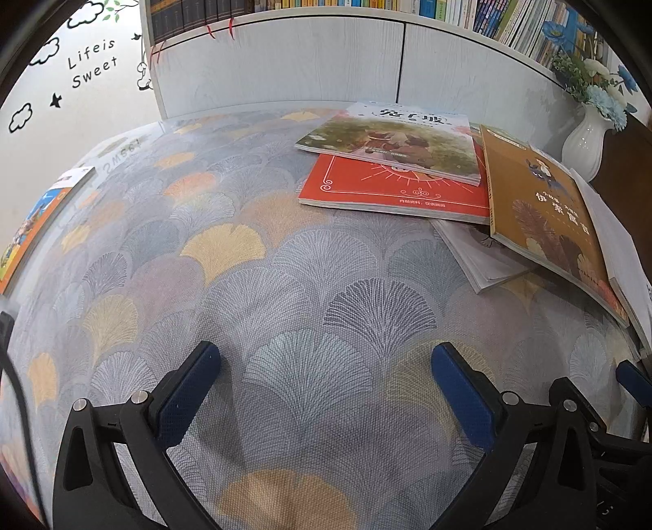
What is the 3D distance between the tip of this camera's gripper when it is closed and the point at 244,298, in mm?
47

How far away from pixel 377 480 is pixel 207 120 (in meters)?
0.48

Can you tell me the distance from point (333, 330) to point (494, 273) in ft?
0.34

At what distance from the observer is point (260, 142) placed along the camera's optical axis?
250 mm

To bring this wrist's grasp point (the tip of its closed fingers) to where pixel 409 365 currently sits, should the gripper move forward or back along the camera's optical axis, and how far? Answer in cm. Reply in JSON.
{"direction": "back", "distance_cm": 2.1}

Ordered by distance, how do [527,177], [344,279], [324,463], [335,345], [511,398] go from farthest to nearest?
[527,177] → [344,279] → [335,345] → [324,463] → [511,398]

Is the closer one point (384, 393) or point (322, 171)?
point (384, 393)

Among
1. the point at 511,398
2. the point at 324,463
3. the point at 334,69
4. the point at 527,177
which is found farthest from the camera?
the point at 334,69

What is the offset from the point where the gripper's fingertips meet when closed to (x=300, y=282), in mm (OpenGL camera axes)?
(-12, 29, -6)

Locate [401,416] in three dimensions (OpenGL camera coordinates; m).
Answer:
(0.035, -0.064, -0.094)

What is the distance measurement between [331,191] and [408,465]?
0.17 meters

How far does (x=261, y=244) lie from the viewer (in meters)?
0.15

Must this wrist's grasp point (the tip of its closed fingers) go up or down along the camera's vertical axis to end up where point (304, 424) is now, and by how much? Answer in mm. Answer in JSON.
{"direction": "down", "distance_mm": 30}

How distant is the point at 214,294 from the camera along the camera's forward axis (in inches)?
5.19

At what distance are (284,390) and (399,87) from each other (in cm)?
48.0

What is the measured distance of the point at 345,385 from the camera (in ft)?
0.34

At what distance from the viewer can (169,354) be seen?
11.0cm

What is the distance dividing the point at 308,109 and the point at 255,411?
0.40 meters

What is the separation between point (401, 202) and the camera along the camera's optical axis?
15.9cm

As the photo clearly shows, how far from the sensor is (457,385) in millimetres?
82

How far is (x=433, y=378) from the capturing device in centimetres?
10.4

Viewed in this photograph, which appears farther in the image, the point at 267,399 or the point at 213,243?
the point at 213,243

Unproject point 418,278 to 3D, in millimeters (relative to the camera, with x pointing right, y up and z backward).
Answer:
(55, -4, -138)

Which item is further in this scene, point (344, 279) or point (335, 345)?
point (344, 279)

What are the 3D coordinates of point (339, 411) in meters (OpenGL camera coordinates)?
(0.007, -0.060, -0.097)

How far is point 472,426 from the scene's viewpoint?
6.5 centimetres

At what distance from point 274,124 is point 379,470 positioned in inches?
14.34
